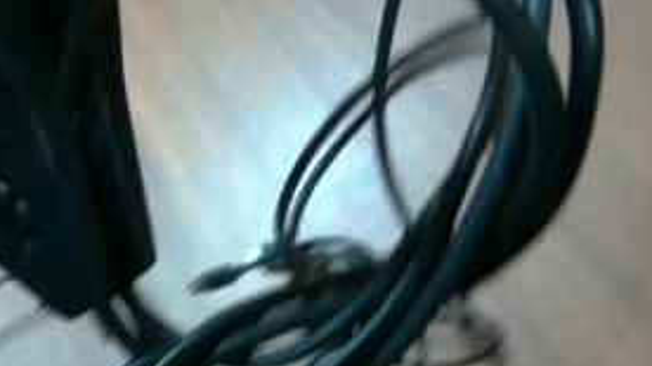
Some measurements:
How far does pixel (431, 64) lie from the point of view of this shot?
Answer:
roughly 44.2 cm
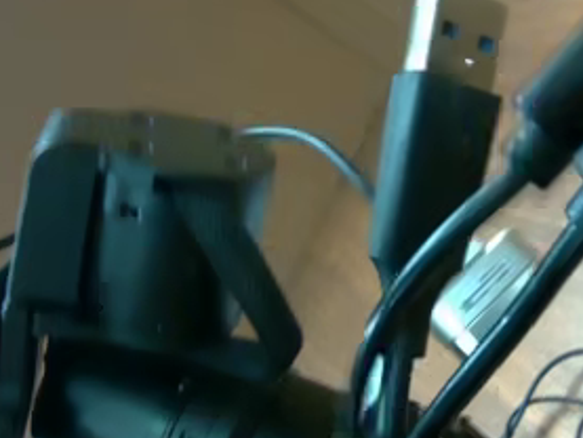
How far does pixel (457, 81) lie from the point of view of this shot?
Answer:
roughly 10.3 cm
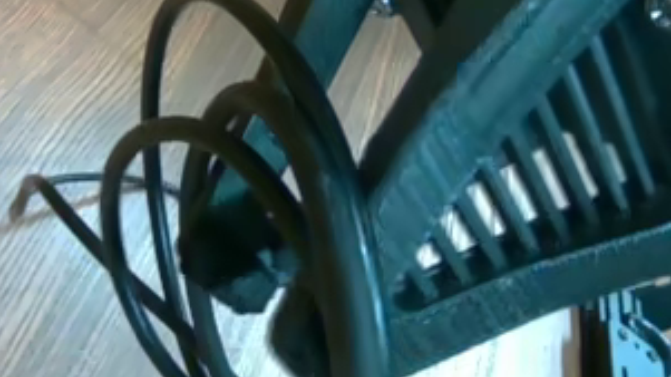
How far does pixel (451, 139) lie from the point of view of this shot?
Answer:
roughly 8.3 cm
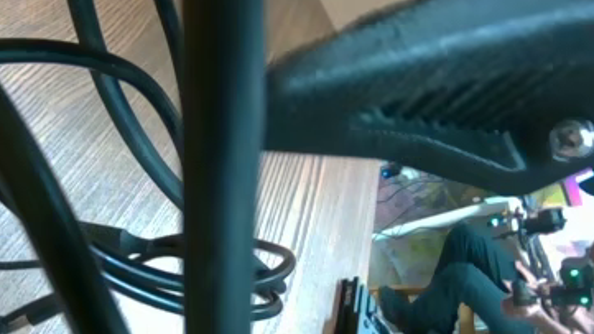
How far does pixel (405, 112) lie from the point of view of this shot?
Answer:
roughly 7.8 cm
